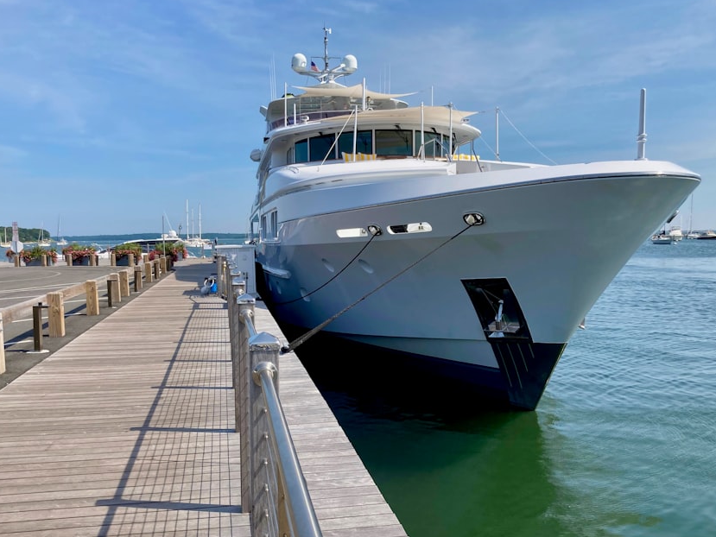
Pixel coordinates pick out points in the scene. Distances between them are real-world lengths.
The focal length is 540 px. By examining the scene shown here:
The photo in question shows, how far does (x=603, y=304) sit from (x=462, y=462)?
19586 millimetres

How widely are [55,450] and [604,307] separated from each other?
22831 millimetres

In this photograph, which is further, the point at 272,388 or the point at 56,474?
the point at 56,474

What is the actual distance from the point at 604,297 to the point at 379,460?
77.1 feet

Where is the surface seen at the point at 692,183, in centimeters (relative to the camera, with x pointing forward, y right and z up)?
(682, 416, 106)

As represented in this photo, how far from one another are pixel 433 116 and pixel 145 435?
29.6 ft

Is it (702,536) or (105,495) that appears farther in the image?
(702,536)

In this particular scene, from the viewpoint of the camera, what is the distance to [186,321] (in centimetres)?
1086

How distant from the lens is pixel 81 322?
10.6m

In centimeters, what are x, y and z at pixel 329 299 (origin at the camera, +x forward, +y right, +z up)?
(1046, -55, -59)

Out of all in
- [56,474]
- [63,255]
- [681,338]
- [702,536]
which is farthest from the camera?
[63,255]

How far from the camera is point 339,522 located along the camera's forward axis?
2.87 meters

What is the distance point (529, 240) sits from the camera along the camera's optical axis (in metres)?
7.13

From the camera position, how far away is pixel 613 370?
12432 mm

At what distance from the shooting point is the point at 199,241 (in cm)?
7820

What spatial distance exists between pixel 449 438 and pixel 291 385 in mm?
3585

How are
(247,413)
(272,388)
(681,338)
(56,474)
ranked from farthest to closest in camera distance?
(681,338)
(56,474)
(247,413)
(272,388)

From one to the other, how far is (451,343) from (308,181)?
3931mm

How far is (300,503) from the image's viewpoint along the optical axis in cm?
118

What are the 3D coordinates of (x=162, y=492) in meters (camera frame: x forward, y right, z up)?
(3.68, -1.32, -1.52)

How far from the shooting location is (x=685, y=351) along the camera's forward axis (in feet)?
46.5

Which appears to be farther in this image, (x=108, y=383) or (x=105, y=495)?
(x=108, y=383)

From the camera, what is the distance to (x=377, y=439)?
7.97 meters
